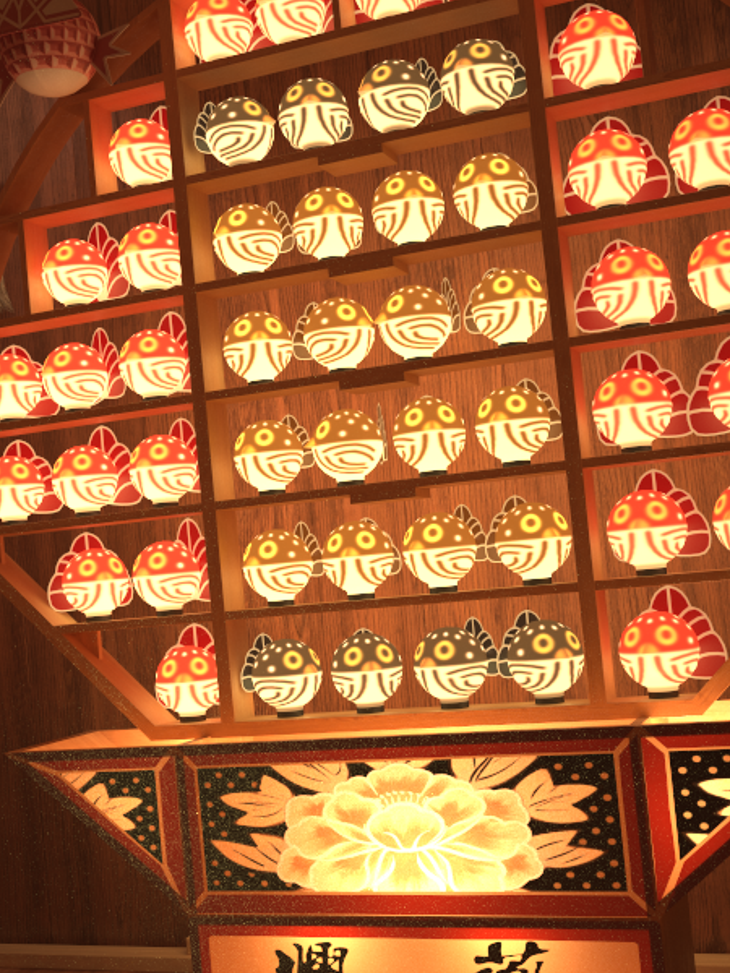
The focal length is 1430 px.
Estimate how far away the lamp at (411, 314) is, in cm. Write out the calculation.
Endpoints: (375, 319), (456, 319)
Real size ≈ 15.6 cm
Size in pixels = 456 − 375 = 81 px
Distance from the camera = focal length × real size ÷ size in pixels = 1430 × 15.6 ÷ 81 = 275.4 cm
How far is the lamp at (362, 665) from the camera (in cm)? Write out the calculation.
Endpoints: (340, 644), (392, 696)
Real size ≈ 14.3 cm
Size in pixels = √((392 − 340)² + (696 − 644)²) = 74 px
Distance from the camera = focal length × real size ÷ size in pixels = 1430 × 14.3 ÷ 74 = 276.3 cm
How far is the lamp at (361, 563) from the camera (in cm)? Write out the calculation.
Endpoints: (334, 530), (383, 582)
Real size ≈ 14.1 cm
Size in pixels = √((383 − 334)² + (582 − 530)²) = 71 px
Distance from the camera = focal length × real size ÷ size in pixels = 1430 × 14.1 ÷ 71 = 284.0 cm
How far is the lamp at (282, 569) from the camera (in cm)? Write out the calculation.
Endpoints: (277, 528), (277, 605)
Real size ≈ 15.4 cm
Size in pixels = 605 − 528 = 77 px
Distance from the camera = focal length × real size ÷ size in pixels = 1430 × 15.4 ÷ 77 = 286.0 cm
